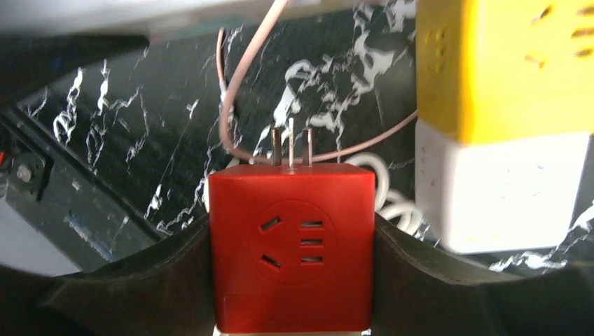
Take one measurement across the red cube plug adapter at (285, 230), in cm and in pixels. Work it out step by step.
True size ≈ 5.7 cm
Edges: (211, 231), (373, 230)
Apparent size = sqrt((373 - 211)^2 + (231 - 230)^2) = 162 px
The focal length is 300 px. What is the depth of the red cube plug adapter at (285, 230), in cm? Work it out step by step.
Depth = focal length * true size / apparent size = 300 * 5.7 / 162 = 10.6 cm
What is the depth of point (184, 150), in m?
0.27
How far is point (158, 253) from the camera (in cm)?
8.5
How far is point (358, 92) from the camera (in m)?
0.20
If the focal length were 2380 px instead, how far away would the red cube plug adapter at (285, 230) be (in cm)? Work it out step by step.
Depth = focal length * true size / apparent size = 2380 * 5.7 / 162 = 83.7 cm
